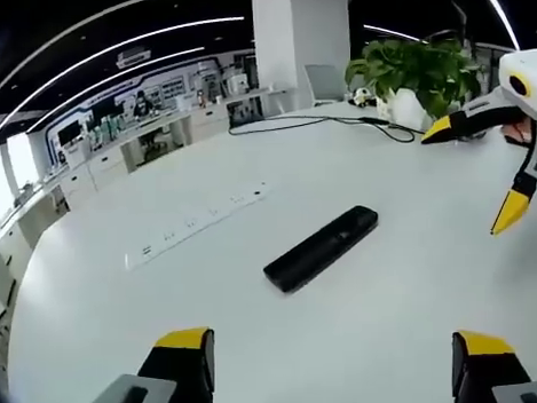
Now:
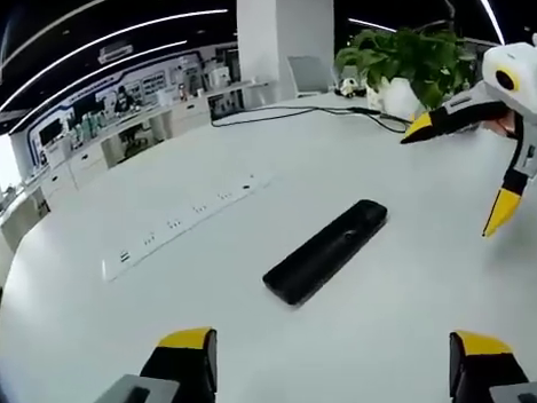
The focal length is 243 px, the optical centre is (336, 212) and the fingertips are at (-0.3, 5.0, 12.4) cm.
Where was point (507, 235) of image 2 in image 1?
[514, 238]
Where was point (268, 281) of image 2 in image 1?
[268, 271]
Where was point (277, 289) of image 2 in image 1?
[275, 278]
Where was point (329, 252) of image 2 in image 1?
[324, 249]
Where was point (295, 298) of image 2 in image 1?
[290, 286]
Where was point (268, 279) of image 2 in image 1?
[268, 270]
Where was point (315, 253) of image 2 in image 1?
[311, 249]
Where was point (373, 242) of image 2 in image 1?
[366, 242]
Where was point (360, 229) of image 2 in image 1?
[353, 231]
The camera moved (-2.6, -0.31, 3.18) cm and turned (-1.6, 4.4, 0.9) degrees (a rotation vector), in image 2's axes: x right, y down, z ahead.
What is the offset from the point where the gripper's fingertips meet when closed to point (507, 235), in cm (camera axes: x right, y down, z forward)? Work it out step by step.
In image 1: (514, 238)
Lens distortion: too large to triangulate
Depth: about 23.8 cm
Right of the camera: about 20.6 cm
Down from the camera: about 2.7 cm
Offset = (right, down, depth) - fingertips = (20.6, 2.7, 23.8) - (-0.3, 5.0, 12.4) = (20.9, -2.3, 11.4) cm
Would closing now pinch that exact spot? no
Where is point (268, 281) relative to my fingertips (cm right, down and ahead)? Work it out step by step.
In image 1: (268, 271)
Lens distortion: small
Without the rotation = (268, 271) rotated by (1.6, -4.4, -0.9) degrees = (249, 266)
Parallax in x = 249 - 268 = -19 px
Pixels from centre = 249 - 336 = -87 px
Depth = (focal length * move right - pixels from centre * move ahead) / parallax = (243 * (-2.6) - (-87) * 3.18) / (-19) = (-631.8 - (-276.66)) / (-19) = -355.14 / (-19) = 18.7 cm
Right of the camera: about -5.5 cm
Down from the camera: about 5.6 cm
Offset = (right, down, depth) - fingertips = (-5.5, 5.6, 18.7) - (-0.3, 5.0, 12.4) = (-5.2, 0.6, 6.3) cm
Would closing now pinch that exact spot? no
